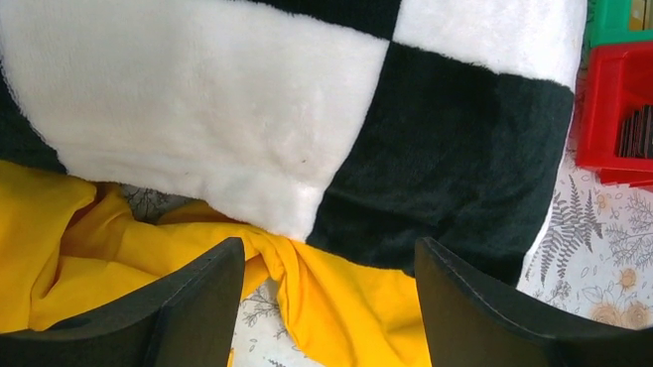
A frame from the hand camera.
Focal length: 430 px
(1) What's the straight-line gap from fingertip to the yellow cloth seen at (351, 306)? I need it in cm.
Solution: 16.1
